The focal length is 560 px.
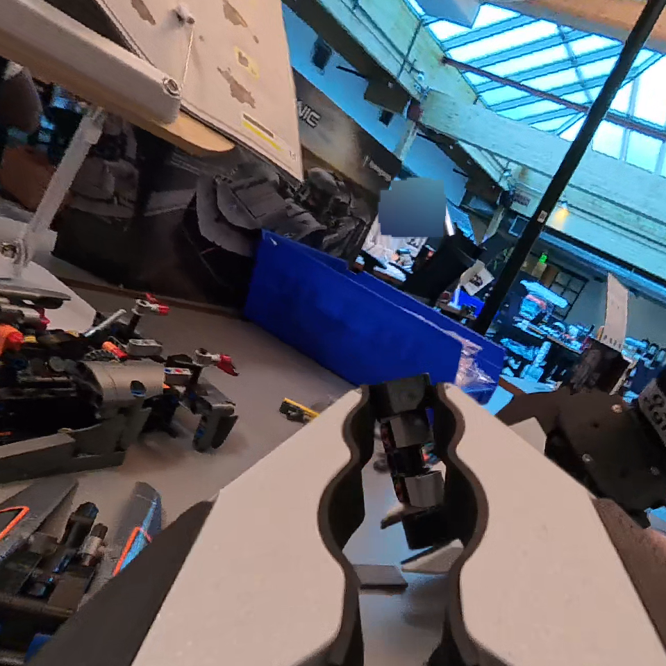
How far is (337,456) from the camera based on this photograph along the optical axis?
0.103 meters

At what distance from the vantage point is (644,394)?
11.18 inches

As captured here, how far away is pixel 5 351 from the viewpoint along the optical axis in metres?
0.268

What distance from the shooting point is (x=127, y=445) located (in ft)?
0.949

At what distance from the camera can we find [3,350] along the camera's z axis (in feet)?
0.877

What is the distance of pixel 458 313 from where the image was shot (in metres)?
3.913

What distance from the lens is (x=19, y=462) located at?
24.5cm

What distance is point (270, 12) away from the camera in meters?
0.569

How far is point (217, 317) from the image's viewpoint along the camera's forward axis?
0.648 m
